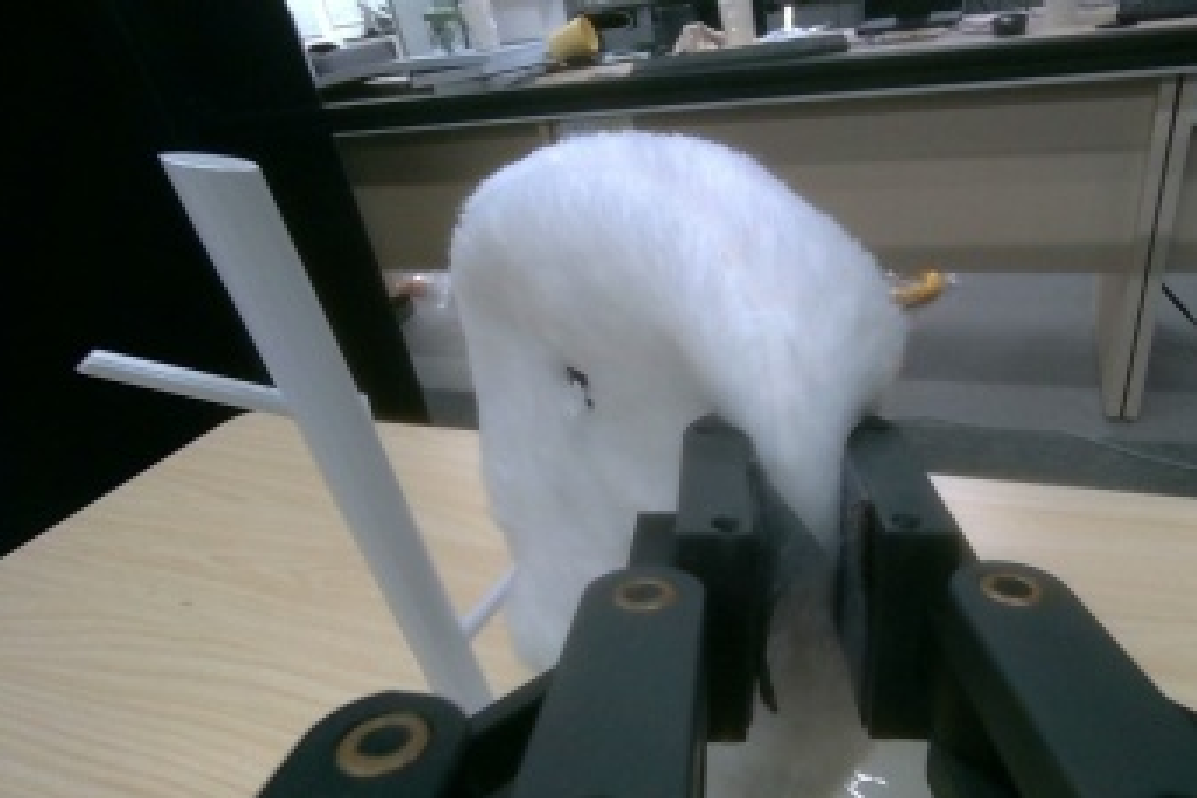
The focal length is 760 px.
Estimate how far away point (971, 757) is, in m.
0.071
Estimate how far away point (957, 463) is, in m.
1.469
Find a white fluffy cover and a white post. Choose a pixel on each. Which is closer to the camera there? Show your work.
White fluffy cover: at (659, 274), depth ≈ 9.5 cm
White post: at (218, 183), depth ≈ 18.4 cm
Depths: 9.5 < 18.4
Closer to the camera: white fluffy cover
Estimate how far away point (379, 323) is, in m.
1.429
